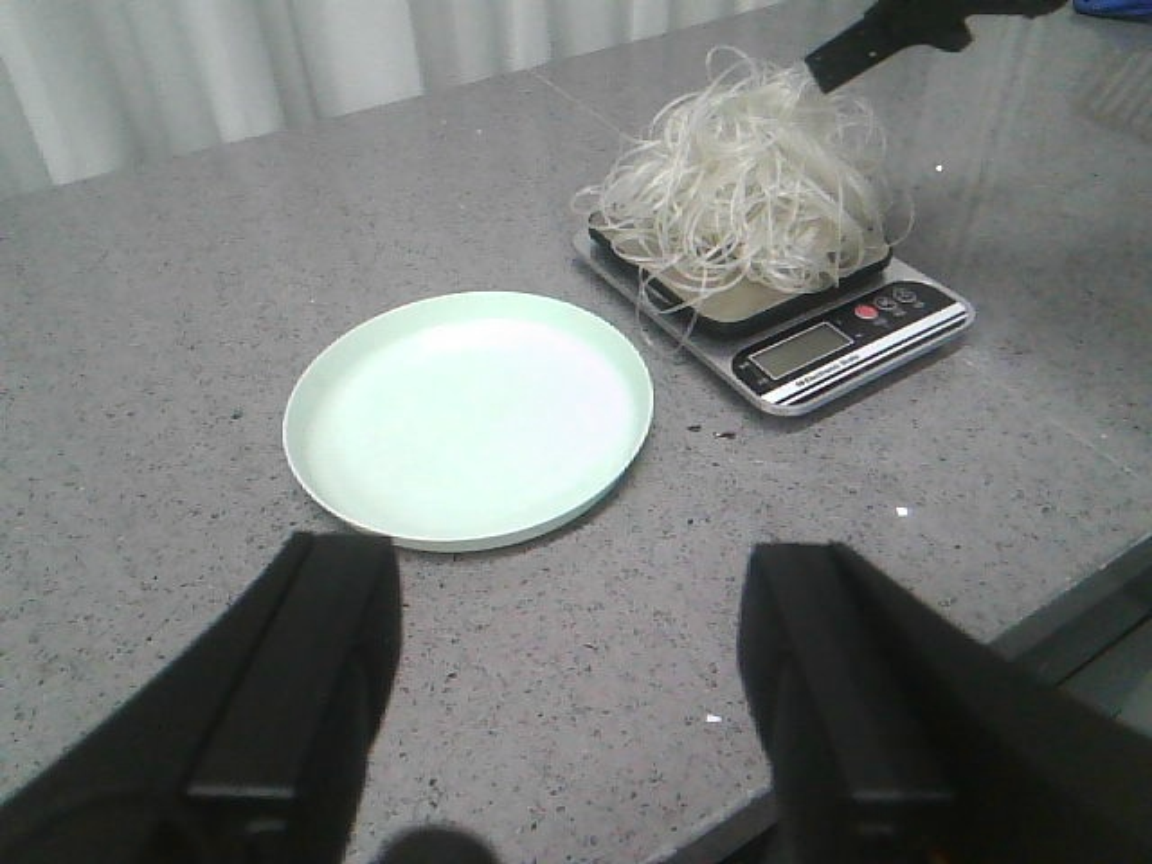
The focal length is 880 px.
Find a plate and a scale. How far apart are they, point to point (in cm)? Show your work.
Plate: at (465, 422), depth ~ 44.9 cm
Scale: at (789, 351), depth ~ 45.8 cm
Gap across the image ~ 17.1 cm
Depth gap = 45.8 - 44.9 = 0.9 cm
Total distance = sqrt(gap across the image**2 + depth gap**2) = sqrt(17.1**2 + 0.9**2) = 17.1 cm
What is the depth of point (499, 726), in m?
0.333
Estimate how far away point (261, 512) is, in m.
0.417
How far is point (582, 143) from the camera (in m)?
0.701
